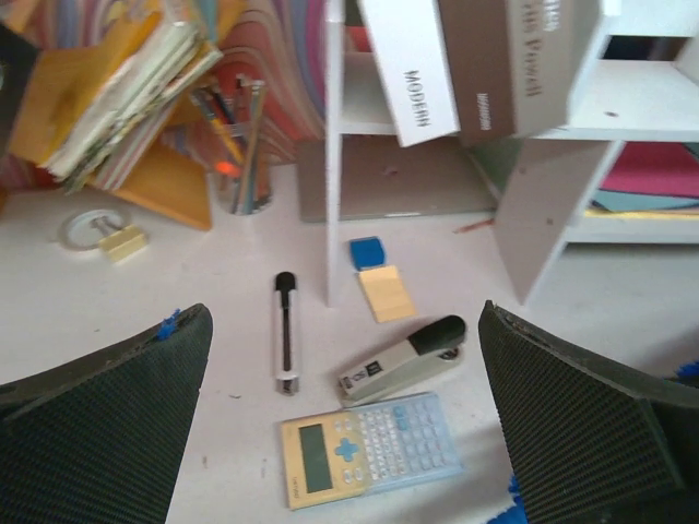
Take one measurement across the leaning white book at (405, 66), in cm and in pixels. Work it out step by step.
True size ≈ 4.5 cm
Endpoints: (379, 75), (446, 55)
Apparent size = √((446 - 379)² + (75 - 55)²) = 70 px
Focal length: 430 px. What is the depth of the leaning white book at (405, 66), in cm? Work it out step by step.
Depth = focal length × true size / apparent size = 430 × 4.5 / 70 = 27.6 cm
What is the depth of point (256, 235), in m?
0.611
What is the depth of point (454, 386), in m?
0.463
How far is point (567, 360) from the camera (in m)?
0.090
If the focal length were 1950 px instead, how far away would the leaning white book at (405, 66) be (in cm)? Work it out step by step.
Depth = focal length × true size / apparent size = 1950 × 4.5 / 70 = 125.4 cm
